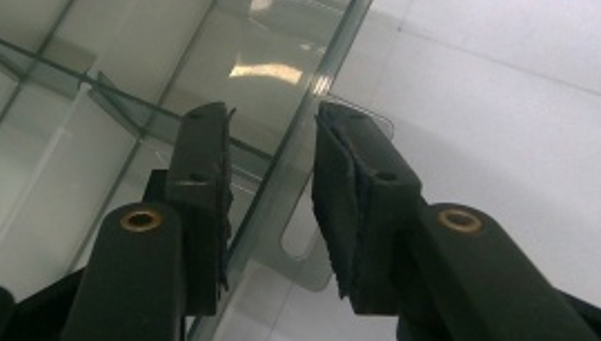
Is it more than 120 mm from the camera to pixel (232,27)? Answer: yes
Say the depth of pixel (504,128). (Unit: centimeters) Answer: It's 14.7 cm away.
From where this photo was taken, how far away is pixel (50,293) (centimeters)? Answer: Maybe 6.4 cm.
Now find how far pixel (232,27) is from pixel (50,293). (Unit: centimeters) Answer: It comes to 11.1 cm.
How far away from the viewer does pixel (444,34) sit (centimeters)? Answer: 15.4 cm from the camera.
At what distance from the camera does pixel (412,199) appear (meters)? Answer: 0.076 m or so.
